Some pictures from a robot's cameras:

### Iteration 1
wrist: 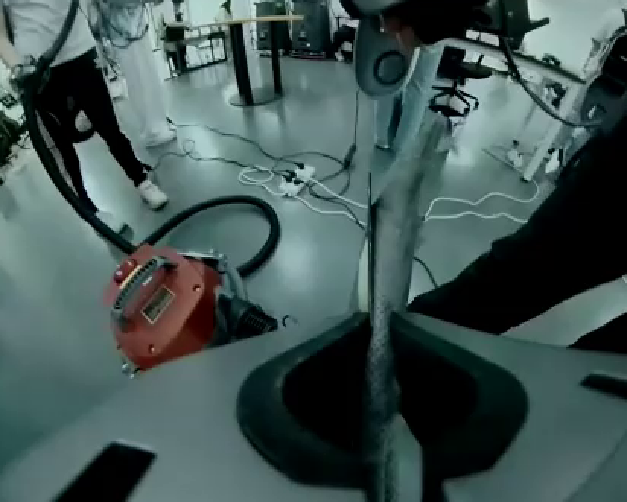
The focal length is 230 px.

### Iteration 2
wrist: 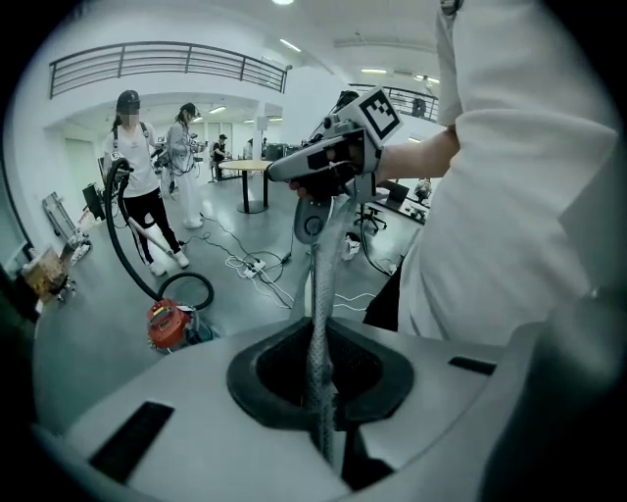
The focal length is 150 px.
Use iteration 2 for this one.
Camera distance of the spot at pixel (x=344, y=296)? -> Relative to the camera, the spot at pixel (x=344, y=296) sits at a depth of 1.32 metres.
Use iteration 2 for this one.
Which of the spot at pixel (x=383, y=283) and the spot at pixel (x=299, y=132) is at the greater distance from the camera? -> Looking at the spot at pixel (x=383, y=283) and the spot at pixel (x=299, y=132), the one further back is the spot at pixel (x=299, y=132).
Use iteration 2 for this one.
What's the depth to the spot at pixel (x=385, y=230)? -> The image puts the spot at pixel (x=385, y=230) at a depth of 2.67 metres.
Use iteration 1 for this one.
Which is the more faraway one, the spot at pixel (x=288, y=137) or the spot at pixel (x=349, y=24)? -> Measured from the camera, the farther of the spot at pixel (x=288, y=137) and the spot at pixel (x=349, y=24) is the spot at pixel (x=349, y=24).
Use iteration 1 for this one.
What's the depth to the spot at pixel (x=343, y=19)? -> The camera depth at the spot at pixel (x=343, y=19) is 2.63 metres.
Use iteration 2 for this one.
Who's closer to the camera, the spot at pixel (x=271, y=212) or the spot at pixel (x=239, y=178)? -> Looking at the spot at pixel (x=271, y=212) and the spot at pixel (x=239, y=178), what sits nearer the lens is the spot at pixel (x=271, y=212).
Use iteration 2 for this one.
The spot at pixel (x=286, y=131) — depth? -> The camera sees the spot at pixel (x=286, y=131) at a depth of 4.09 metres.
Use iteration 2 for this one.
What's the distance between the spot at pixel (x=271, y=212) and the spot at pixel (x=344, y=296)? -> The spot at pixel (x=271, y=212) and the spot at pixel (x=344, y=296) sit about 1.87 metres from each other.
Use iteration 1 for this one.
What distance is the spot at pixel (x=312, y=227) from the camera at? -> From where the picture was taken, the spot at pixel (x=312, y=227) is about 1.03 metres away.
